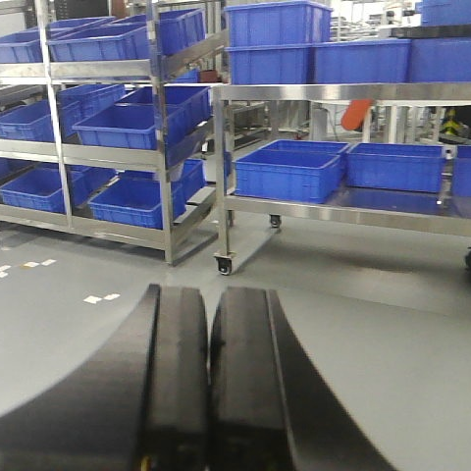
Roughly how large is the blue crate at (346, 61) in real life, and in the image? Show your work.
Actual span ≈ 33.3 cm
Opposite edges: (314, 61), (408, 61)
Apparent span = 408 - 314 = 94 px
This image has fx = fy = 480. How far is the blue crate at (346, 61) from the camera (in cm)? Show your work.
Distance from the camera = focal length * actual span / apparent span = 480 * 33.3 / 94 = 170.0 cm
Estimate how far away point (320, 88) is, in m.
1.834
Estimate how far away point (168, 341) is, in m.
0.091
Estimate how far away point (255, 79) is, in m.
1.976
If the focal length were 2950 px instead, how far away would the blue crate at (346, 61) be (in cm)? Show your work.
Distance from the camera = focal length * actual span / apparent span = 2950 * 33.3 / 94 = 1045.1 cm
